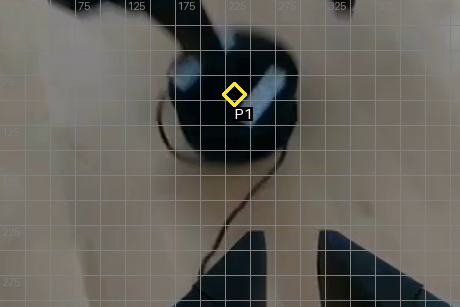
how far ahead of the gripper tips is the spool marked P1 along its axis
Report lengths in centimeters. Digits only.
13.4
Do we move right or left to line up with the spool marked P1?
left
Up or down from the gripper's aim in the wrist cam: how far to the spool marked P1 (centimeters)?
1.2 up
